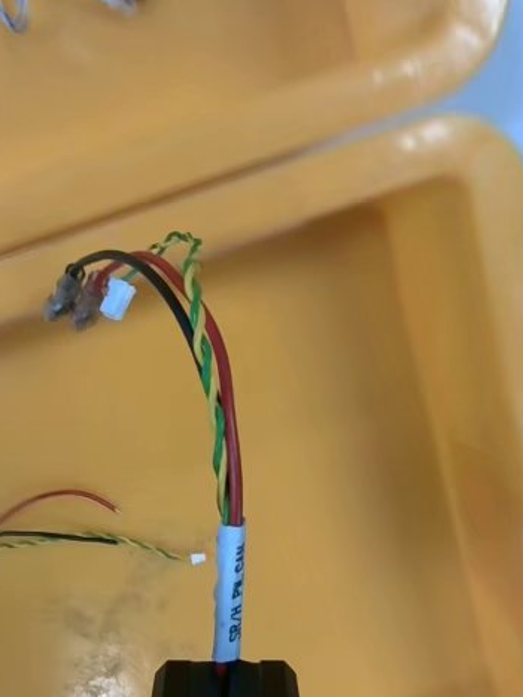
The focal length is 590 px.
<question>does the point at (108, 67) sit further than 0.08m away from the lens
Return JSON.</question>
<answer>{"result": true}</answer>
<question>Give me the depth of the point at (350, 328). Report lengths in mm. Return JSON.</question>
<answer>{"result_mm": 231}</answer>
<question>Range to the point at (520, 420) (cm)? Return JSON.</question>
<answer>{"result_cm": 17.9}</answer>
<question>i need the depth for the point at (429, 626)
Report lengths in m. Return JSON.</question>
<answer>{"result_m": 0.263}</answer>
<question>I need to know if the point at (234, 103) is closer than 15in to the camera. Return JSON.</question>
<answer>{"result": true}</answer>
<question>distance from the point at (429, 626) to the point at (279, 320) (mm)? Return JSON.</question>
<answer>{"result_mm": 159}</answer>
